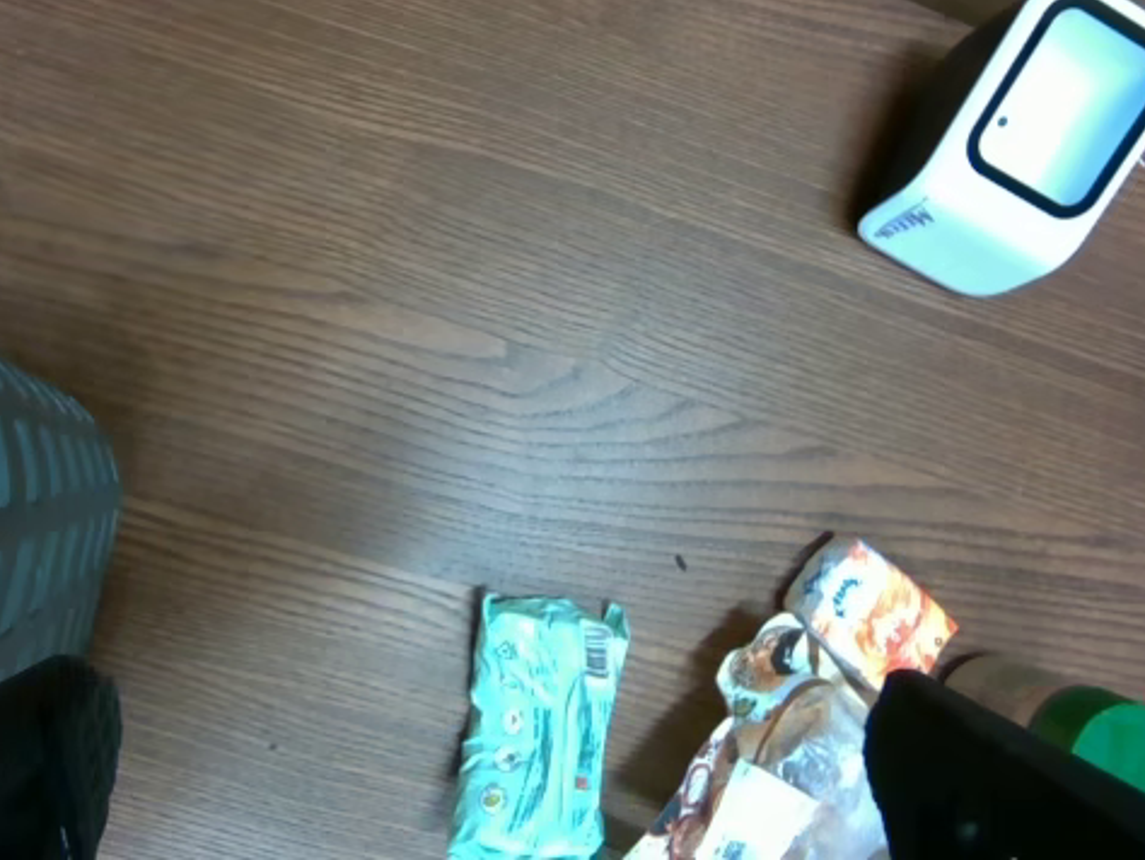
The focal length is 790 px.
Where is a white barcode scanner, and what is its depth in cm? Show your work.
Pixel: (1056, 88)
Edge pixels: (936, 80), (1113, 198)
Span in pixels = √((1113 − 936)² + (198 − 80)²) = 213 px
True span ≈ 10.1 cm
Depth = focal length × true span / span in pixels = 790 × 10.1 / 213 = 37.5 cm
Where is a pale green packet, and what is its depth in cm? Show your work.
Pixel: (547, 651)
Edge pixels: (472, 723), (604, 740)
Span in pixels = √((604 − 472)² + (740 − 723)²) = 133 px
True span ≈ 6.2 cm
Depth = focal length × true span / span in pixels = 790 × 6.2 / 133 = 36.8 cm
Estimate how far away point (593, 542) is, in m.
0.399
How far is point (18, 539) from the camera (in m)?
0.191
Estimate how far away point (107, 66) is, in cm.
37.1
